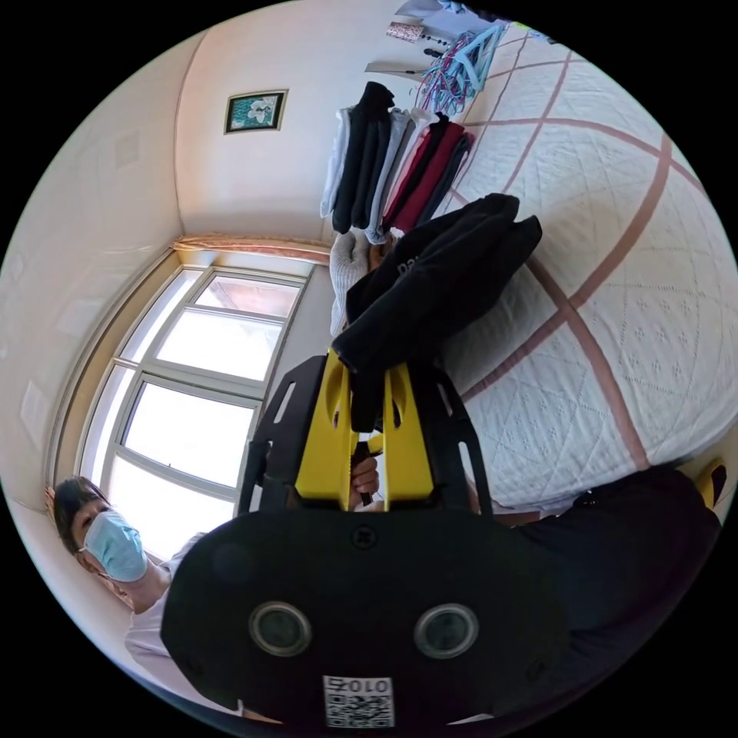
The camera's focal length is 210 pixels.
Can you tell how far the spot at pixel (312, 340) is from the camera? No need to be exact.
5 ft.
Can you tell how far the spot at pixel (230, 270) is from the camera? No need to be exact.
7 ft.
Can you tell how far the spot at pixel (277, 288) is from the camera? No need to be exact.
7 ft.
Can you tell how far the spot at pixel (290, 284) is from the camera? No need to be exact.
7 ft.
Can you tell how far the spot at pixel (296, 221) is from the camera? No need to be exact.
6 ft.
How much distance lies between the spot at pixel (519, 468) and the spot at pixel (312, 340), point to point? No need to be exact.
5 ft.
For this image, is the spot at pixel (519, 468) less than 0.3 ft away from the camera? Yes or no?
No.
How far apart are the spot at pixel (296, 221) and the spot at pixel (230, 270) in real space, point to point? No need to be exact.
3 ft.
